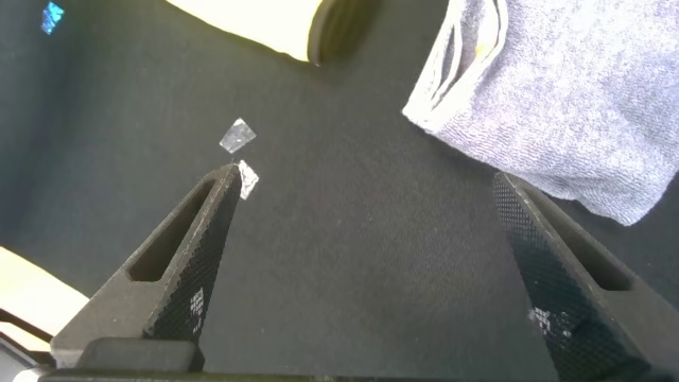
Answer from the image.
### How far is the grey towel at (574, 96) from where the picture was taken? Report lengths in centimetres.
~19.5 centimetres

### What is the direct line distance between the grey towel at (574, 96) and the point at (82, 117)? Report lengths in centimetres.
~38.2 centimetres

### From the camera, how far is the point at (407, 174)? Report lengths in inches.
~10.2 inches

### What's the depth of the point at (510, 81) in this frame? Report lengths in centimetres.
~20.1 centimetres

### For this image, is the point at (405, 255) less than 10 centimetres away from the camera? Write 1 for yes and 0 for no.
0

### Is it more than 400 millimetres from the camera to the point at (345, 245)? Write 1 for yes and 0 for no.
0

